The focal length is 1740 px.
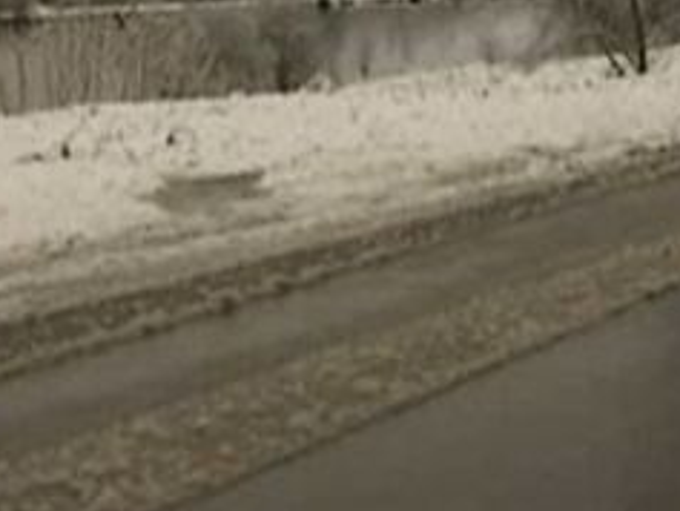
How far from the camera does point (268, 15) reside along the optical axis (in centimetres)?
5199

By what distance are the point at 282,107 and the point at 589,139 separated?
6.00 meters

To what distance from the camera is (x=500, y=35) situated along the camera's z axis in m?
54.3

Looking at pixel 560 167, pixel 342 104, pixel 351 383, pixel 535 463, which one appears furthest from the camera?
pixel 342 104

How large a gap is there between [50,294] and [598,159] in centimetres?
594

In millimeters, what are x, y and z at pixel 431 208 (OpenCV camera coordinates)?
(599, -309, 11354)

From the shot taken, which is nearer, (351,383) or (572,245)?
(351,383)

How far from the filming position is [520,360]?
7086mm

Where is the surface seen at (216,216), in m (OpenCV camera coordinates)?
(-0.80, -0.26, 11.48)

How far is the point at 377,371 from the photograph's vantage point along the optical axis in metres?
6.97

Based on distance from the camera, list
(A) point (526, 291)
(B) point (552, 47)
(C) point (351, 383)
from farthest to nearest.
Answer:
1. (B) point (552, 47)
2. (A) point (526, 291)
3. (C) point (351, 383)

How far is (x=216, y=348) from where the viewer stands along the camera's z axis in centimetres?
755

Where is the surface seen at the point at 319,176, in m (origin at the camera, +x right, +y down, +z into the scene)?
(-0.15, -0.60, 13.31)

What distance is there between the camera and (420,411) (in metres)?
6.37

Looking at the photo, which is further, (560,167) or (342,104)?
(342,104)

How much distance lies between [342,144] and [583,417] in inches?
363

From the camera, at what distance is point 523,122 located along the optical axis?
16359mm

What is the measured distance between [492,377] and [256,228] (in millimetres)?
4342

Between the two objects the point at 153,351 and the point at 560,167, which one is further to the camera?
the point at 560,167

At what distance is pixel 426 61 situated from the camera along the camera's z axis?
50.9m

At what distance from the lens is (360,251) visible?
980cm

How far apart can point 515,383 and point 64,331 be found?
91.3 inches

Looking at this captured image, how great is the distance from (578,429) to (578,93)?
1452 cm
